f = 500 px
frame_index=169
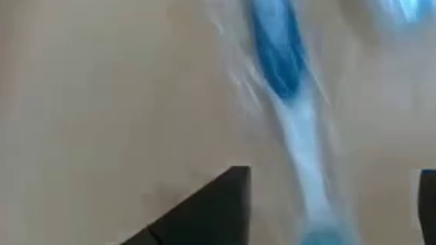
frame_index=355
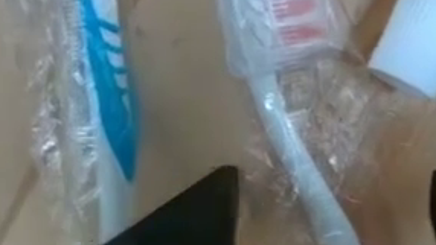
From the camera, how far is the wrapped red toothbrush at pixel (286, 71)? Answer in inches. 4.4
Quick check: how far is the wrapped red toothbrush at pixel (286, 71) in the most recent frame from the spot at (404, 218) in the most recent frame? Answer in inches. 1.8
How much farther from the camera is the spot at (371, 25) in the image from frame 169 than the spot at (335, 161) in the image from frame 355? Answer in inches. 1.1
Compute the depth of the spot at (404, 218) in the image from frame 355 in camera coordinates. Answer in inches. 4.5
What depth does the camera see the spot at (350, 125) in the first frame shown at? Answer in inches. 5.6
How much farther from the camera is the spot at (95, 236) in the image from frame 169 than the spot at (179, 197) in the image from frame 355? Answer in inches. 2.4
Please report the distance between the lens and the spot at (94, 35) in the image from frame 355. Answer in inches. 4.3
